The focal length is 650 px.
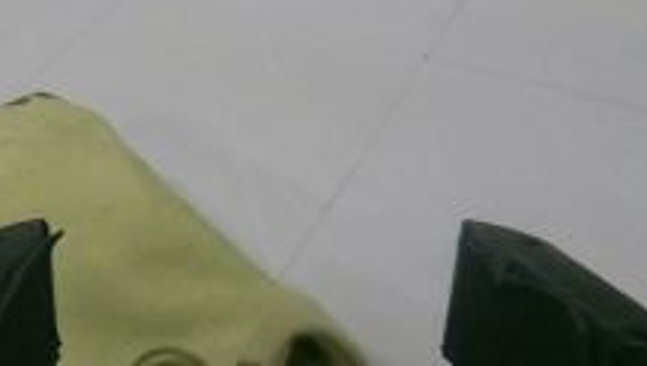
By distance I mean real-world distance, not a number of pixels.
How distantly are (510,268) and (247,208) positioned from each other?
10.2 centimetres

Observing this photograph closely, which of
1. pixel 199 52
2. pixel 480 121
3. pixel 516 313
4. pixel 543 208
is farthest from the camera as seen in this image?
pixel 199 52

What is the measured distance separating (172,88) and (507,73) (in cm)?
10.9

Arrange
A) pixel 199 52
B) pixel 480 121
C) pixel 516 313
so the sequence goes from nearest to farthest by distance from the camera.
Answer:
pixel 516 313 < pixel 480 121 < pixel 199 52

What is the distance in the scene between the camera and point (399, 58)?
232mm

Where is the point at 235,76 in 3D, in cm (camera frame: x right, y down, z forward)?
(-3.0, -3.6, 22.4)

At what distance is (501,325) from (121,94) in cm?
16.4

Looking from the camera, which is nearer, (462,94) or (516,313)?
(516,313)

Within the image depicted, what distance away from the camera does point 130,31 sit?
24.3cm

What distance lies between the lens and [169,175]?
0.625 ft

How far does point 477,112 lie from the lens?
0.213 m

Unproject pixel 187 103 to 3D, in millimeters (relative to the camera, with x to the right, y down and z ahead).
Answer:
(-45, -26, 214)

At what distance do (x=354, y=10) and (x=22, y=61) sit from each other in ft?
0.407

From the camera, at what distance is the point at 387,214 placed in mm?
183

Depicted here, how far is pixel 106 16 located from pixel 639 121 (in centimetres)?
18.5

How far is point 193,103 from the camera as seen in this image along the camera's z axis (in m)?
0.214

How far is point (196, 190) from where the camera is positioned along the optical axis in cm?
18.7

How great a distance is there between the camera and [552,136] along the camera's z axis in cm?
20.5

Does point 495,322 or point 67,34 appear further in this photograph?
point 67,34

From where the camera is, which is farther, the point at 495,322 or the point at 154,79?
the point at 154,79

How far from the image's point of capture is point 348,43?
23.8 cm

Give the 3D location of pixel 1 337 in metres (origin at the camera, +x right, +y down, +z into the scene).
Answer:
(-0.036, 0.017, 0.067)

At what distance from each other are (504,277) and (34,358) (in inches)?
2.47
